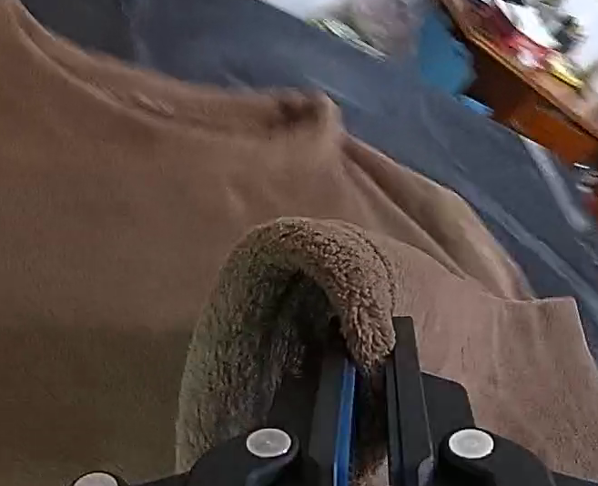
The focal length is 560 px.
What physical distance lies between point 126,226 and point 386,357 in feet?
0.536

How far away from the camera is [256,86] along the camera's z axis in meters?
0.375

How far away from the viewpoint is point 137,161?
266 millimetres

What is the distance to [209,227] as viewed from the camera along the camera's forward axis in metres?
0.265

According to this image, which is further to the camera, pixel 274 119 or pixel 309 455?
pixel 274 119

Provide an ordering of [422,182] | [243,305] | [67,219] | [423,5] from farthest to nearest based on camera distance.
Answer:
1. [423,5]
2. [422,182]
3. [67,219]
4. [243,305]

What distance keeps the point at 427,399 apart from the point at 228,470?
0.037m

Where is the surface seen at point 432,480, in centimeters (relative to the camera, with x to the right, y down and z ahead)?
(1.8, 3.5, 7.4)

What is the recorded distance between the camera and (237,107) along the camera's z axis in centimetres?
31.6

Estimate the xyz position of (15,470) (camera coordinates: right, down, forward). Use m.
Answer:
(-0.092, 0.075, 0.153)

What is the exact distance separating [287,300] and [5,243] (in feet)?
0.432

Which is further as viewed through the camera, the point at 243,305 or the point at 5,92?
the point at 5,92

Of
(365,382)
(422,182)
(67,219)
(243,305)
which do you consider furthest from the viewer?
(422,182)

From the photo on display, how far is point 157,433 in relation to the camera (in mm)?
192

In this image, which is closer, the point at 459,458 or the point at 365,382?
the point at 459,458

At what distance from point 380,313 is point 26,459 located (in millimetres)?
131

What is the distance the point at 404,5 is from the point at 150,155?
1543 mm

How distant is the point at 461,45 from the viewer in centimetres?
151.5

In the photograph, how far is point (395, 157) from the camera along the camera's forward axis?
1.431 ft

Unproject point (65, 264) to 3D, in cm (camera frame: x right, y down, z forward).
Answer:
(-9.2, 1.0, 20.6)

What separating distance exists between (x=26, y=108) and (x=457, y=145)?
401 mm

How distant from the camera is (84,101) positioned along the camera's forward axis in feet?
0.838

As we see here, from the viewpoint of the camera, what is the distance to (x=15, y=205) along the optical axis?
0.677ft
